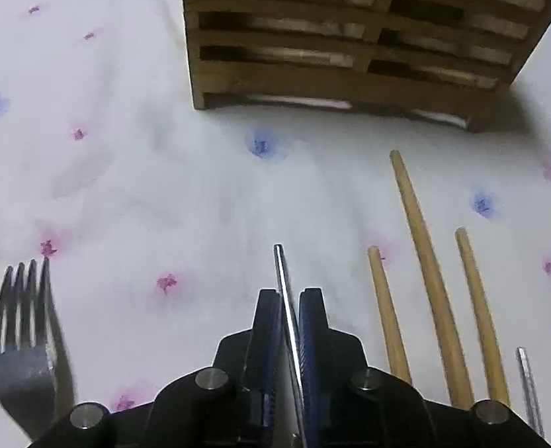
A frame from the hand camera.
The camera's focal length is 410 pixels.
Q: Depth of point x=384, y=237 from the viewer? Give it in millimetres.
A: 149 mm
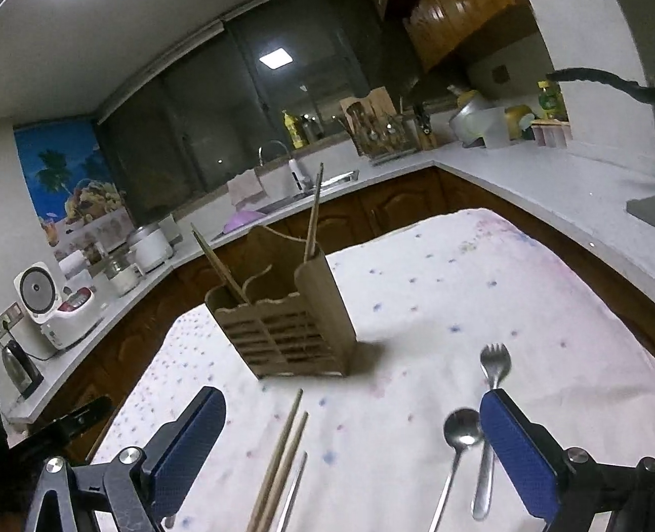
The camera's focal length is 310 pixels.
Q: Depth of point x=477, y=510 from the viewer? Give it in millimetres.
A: 149 mm
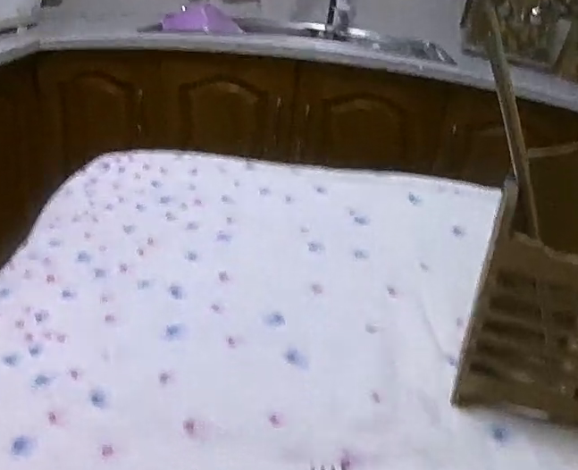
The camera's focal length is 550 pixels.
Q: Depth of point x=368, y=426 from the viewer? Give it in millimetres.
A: 293 mm
